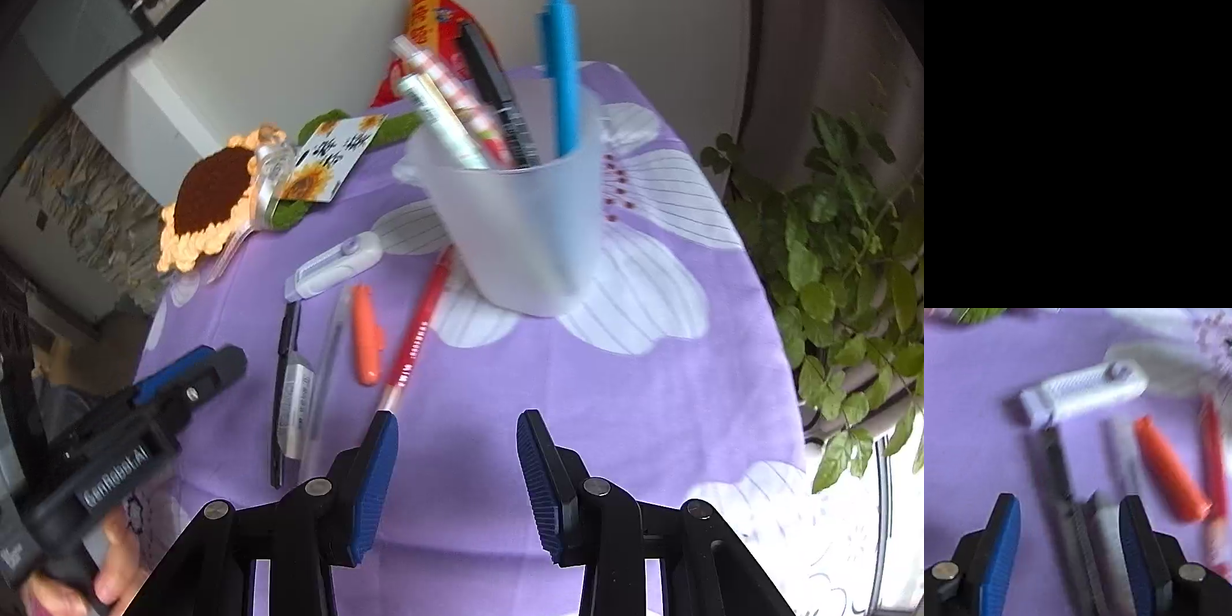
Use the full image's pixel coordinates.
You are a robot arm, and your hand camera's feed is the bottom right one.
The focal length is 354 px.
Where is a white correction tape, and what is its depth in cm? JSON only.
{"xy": [1086, 389], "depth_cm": 20.2}
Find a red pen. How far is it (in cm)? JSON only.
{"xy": [1211, 466], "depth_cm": 19.9}
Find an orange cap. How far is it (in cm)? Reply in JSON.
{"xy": [1169, 469], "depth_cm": 18.6}
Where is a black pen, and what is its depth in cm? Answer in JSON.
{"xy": [1068, 530], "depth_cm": 16.3}
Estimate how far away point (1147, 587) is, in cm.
7.8
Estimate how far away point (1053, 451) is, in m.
0.180
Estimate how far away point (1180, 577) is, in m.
0.076
